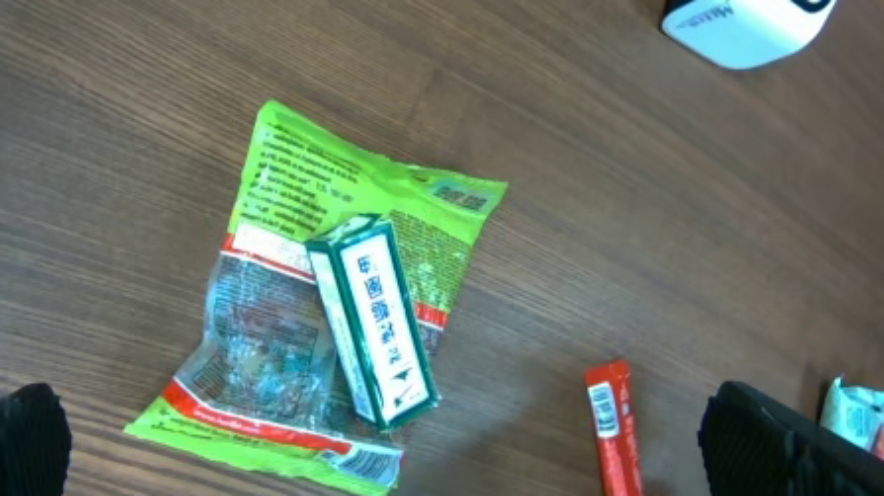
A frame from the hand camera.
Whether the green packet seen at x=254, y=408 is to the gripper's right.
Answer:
No.
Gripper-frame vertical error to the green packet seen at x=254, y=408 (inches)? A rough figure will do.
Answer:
Down 5 inches.
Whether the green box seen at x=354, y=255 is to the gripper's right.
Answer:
No.
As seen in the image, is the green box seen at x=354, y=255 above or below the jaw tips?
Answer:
The green box seen at x=354, y=255 appears above the jaw tips in the image.
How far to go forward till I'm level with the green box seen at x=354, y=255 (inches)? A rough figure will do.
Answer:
7 inches.
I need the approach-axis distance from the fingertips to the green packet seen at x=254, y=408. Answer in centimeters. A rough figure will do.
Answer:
14 centimeters.
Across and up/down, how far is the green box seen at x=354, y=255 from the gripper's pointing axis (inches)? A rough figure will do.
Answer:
Left 1 inch / down 3 inches.
